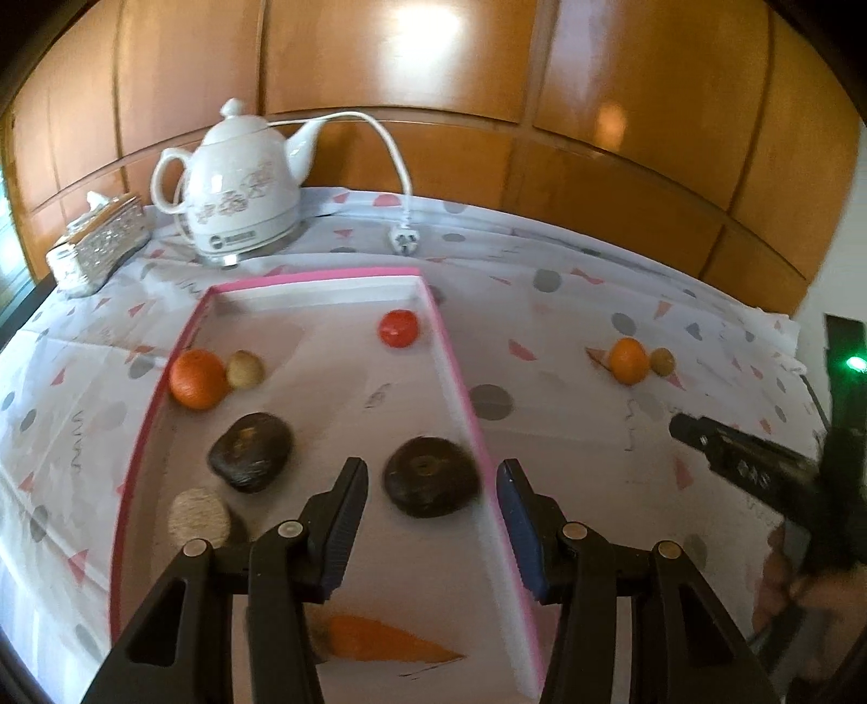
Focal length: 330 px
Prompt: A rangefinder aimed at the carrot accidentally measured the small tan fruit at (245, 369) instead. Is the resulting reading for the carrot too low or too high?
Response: too high

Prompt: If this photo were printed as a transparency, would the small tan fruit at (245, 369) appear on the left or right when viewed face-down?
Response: right

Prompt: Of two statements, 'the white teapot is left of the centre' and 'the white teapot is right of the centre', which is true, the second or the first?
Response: the first

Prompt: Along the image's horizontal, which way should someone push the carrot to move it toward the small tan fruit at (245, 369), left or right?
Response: left

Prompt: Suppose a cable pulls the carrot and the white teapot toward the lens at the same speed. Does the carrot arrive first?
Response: yes

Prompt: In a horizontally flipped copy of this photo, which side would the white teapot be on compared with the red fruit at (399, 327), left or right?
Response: right

